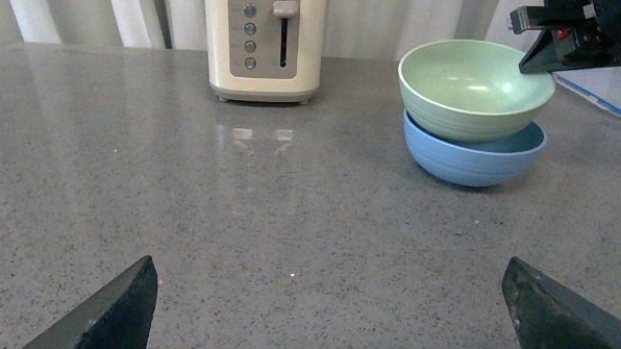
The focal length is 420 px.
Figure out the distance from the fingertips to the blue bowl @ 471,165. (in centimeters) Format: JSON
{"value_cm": 30.4}
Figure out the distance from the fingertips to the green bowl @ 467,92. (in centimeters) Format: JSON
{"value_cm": 41.6}
